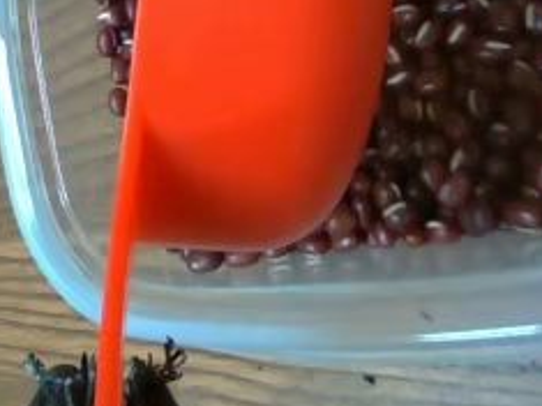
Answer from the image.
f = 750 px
* **deeper of the surface at (508,384) and the surface at (457,70):** surface at (508,384)
* **estimated depth of the surface at (494,213) (centimetres):** 14.8
* **the surface at (229,95) depth (centimetres):** 9.5
* **the surface at (234,319) distance from lens (centimetres):** 14.6
* **estimated depth of the surface at (501,38) (centimetres):** 15.5
* **distance camera to the surface at (5,61) (centimetres):** 16.9
